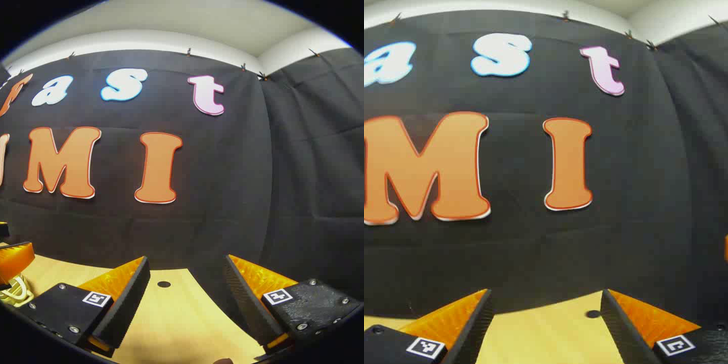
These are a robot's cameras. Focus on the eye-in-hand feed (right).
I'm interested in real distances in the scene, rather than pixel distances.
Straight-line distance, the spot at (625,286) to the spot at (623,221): 21.0 cm.
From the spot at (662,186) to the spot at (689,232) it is 17.5 cm.
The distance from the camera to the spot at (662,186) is 51.6 cm.
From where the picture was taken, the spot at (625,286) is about 49.8 cm away.
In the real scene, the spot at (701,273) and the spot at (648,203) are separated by 33.4 cm, point to point.
